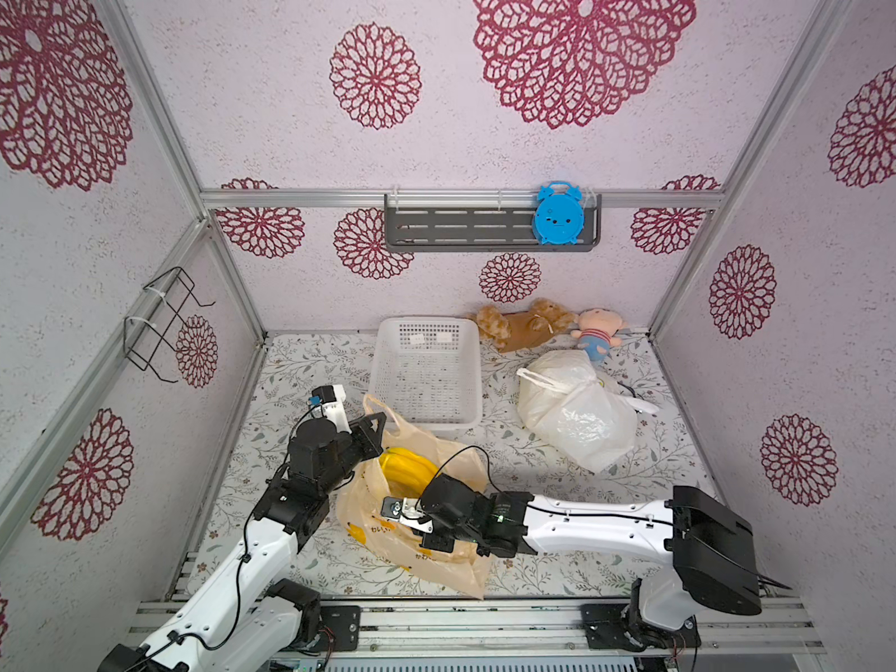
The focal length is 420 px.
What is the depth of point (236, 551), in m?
0.508
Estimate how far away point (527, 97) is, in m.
0.810
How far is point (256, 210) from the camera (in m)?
0.985
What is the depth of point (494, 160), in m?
0.902
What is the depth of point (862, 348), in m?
0.673
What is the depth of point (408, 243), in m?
1.063
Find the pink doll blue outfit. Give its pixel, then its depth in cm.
(598, 329), 115.6 cm
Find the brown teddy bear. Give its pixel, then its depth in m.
(507, 332), 1.106 m
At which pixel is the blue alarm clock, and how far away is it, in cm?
(559, 211), 91.9 cm
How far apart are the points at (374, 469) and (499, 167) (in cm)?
69.2
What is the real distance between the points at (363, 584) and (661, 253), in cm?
106.3
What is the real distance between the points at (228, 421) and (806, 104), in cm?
142.2
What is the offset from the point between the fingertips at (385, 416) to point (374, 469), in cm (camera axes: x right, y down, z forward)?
-1.6, 9.3, -2.5
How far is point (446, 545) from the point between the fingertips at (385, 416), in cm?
25.2
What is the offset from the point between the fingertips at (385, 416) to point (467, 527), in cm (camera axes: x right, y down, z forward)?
14.1, 13.4, -20.4
